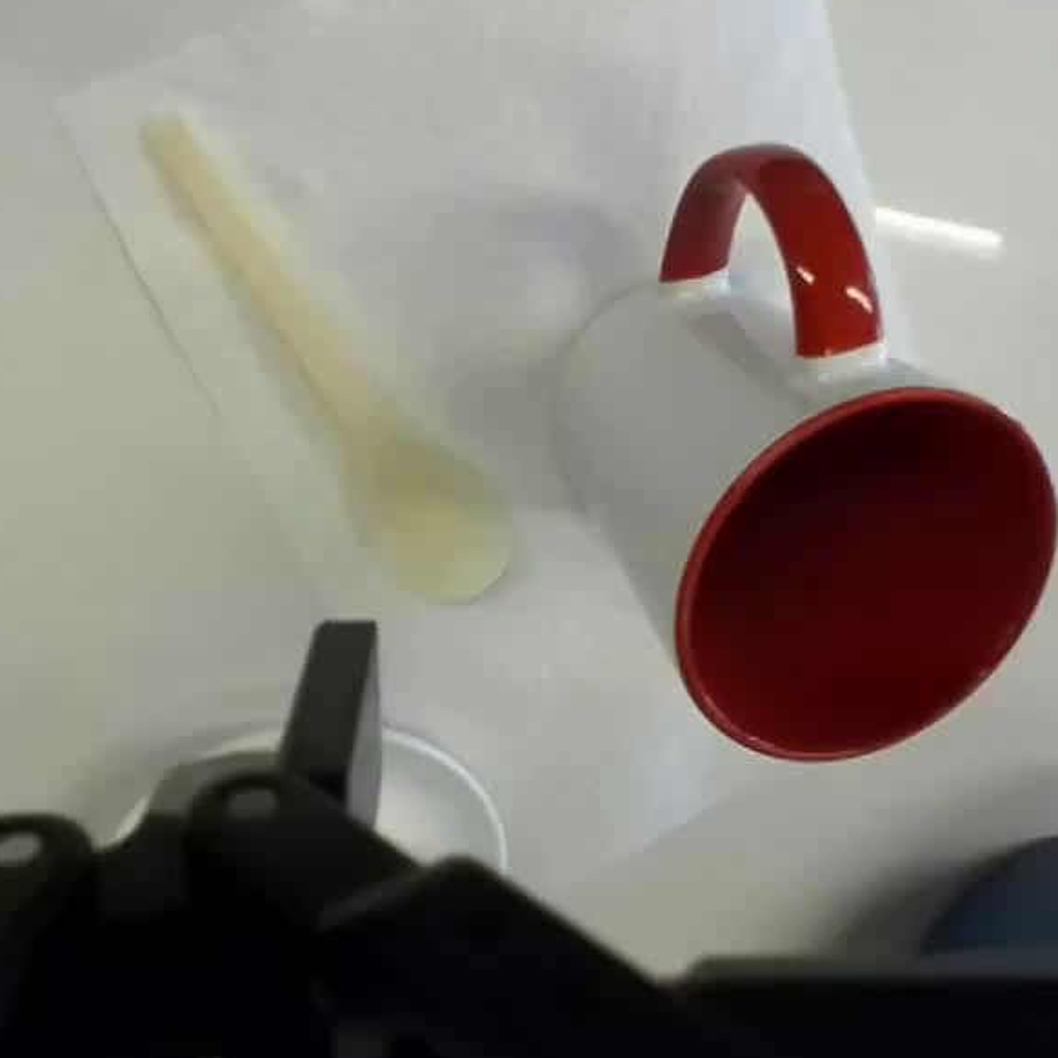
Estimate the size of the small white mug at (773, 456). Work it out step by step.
Real size ≈ 12.7 cm
Opposite edges: (640, 285), (963, 699)
Size in pixels = √((963 − 640)² + (699 − 285)²) = 525 px
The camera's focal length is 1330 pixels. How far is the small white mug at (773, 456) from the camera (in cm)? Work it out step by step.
Depth = focal length × real size ÷ size in pixels = 1330 × 12.7 ÷ 525 = 32.2 cm
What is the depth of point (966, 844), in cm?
48.3
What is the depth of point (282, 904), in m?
0.102
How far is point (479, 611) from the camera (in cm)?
38.3
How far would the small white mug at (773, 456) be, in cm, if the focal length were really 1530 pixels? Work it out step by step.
Depth = focal length × real size ÷ size in pixels = 1530 × 12.7 ÷ 525 = 37.0 cm
